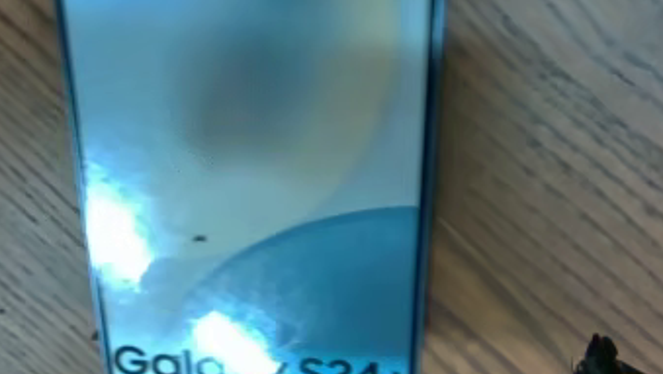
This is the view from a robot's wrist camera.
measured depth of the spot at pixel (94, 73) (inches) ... 4.9
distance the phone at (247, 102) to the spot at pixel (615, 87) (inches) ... 2.9
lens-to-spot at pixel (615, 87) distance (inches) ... 5.2
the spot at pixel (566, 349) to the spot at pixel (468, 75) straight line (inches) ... 2.8
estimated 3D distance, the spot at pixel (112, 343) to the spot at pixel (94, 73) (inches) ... 2.6
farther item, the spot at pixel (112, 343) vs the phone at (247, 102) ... spot at pixel (112, 343)
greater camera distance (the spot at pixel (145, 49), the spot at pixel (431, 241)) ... spot at pixel (431, 241)
